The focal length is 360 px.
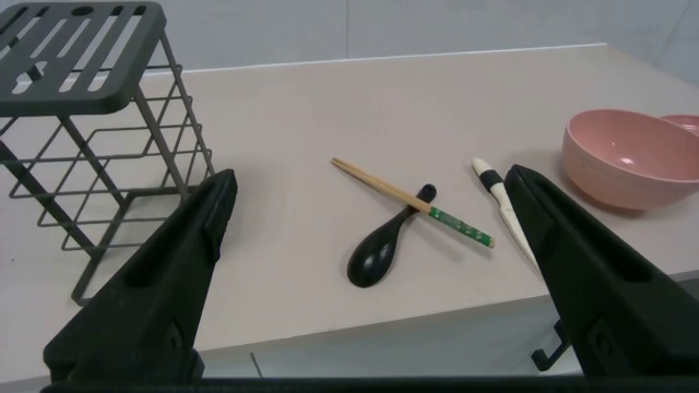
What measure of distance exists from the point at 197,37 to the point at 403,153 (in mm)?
492

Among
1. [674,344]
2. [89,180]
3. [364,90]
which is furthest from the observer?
[364,90]

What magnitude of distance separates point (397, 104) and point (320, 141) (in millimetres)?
175

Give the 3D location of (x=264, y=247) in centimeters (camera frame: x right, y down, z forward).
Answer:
(-8.7, 4.7, 38.6)

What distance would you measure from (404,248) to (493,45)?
65.7cm

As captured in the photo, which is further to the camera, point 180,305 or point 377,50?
point 377,50

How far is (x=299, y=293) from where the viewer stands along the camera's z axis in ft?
1.130

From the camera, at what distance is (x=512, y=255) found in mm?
373

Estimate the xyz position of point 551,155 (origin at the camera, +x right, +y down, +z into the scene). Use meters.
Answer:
(0.290, -0.069, 0.508)

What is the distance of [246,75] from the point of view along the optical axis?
725 mm

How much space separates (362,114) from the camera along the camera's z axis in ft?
1.979

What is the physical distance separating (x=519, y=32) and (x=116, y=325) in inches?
37.47

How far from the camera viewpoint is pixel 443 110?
610mm

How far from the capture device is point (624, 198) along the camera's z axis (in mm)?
386

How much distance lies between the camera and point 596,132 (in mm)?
467

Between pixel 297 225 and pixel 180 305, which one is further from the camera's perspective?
pixel 297 225

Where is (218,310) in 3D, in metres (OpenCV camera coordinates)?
(-0.116, 0.098, 0.331)

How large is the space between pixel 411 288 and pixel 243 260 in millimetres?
173

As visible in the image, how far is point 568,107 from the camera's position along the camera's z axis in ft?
2.031

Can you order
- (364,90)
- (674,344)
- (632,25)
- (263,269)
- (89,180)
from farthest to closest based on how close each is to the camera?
(632,25), (364,90), (89,180), (263,269), (674,344)

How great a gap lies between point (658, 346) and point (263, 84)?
27.98 inches

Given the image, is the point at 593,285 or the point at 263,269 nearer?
the point at 593,285

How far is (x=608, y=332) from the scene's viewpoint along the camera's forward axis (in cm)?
8.0
